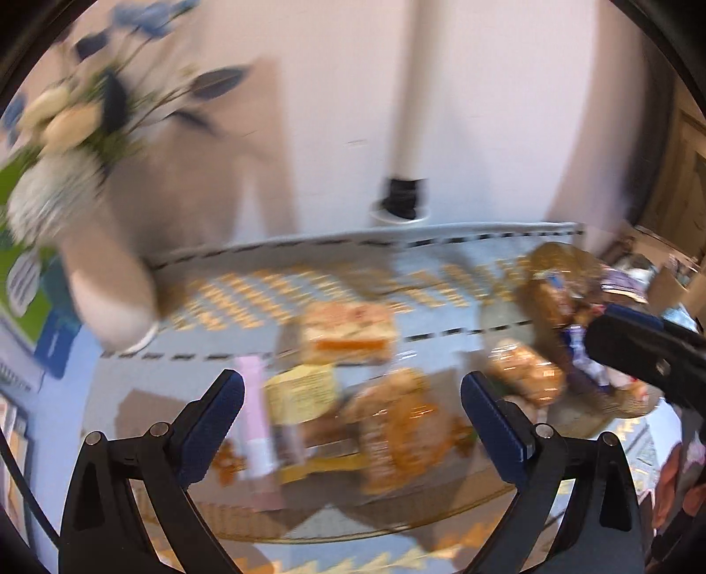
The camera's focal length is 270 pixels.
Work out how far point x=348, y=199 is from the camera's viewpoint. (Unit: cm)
~28.6 centimetres
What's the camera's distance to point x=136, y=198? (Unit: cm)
~23.2 centimetres
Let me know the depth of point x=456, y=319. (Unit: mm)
~271 millimetres
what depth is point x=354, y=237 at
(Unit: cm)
~22.1 centimetres
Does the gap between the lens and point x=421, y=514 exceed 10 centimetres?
yes
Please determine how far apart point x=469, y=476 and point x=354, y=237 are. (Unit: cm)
~22.4 centimetres
